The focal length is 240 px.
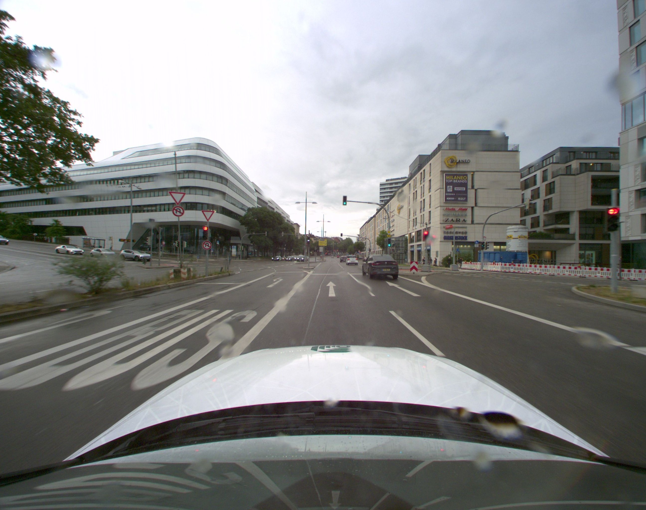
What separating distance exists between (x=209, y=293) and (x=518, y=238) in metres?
39.0

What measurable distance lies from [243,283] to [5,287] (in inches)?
435

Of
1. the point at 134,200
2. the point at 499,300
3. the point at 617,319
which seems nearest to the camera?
the point at 617,319

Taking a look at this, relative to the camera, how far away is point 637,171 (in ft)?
91.3

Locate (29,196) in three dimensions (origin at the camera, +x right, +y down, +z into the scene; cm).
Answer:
(-8815, -1668, 7150)

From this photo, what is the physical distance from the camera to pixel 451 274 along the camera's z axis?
19.1m

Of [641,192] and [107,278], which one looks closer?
[107,278]

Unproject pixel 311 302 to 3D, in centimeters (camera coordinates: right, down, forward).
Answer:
(-53, 162, 803)

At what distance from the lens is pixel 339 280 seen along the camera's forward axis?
1481cm

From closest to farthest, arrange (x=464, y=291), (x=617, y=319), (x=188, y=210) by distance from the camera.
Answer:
(x=617, y=319) → (x=464, y=291) → (x=188, y=210)

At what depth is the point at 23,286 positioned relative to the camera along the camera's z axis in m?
12.3

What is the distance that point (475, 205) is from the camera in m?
44.3

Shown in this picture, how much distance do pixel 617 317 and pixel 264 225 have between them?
3017 inches

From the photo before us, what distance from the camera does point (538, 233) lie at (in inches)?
1811

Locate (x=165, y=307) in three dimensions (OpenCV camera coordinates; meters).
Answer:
(-4.88, 1.60, 7.28)

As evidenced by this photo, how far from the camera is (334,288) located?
11247mm

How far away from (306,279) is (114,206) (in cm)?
7179

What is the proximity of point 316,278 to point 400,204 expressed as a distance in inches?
2431

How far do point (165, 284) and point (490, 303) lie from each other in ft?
43.9

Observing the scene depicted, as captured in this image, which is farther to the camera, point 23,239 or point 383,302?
point 23,239

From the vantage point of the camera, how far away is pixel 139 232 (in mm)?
64108

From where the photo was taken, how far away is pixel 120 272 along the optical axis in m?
9.56

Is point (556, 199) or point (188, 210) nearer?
point (556, 199)
